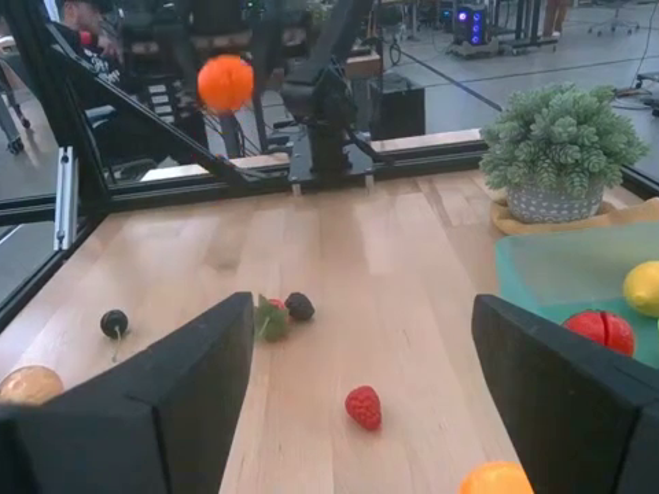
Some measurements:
- nearer the camera? the spot at <645, 165> or the spot at <497, 72>
- The spot at <645, 165> sits closer.
- Let me know the depth of the spot at <633, 170>.
- Around 55.6 centimetres.
- Of the spot at <227, 272> and the spot at <352, 471>, is the latter farther from the camera?
- No.
